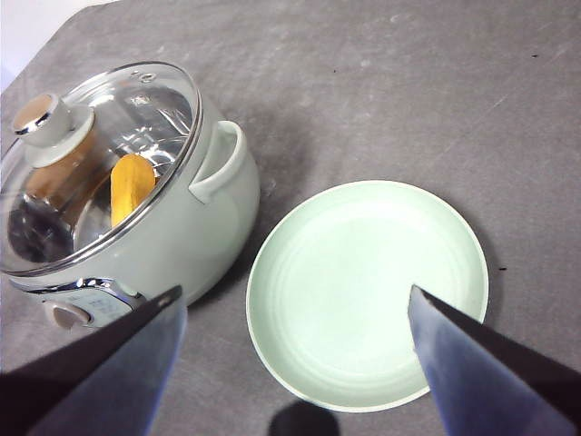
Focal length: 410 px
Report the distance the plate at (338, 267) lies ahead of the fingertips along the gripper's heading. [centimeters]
21.7 centimeters.
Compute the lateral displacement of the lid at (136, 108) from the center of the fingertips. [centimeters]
Left: 16.8 centimeters.
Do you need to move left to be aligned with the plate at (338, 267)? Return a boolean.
False
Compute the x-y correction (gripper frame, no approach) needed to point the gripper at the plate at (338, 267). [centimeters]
Right: 3.8 centimeters; down: 10.6 centimeters.
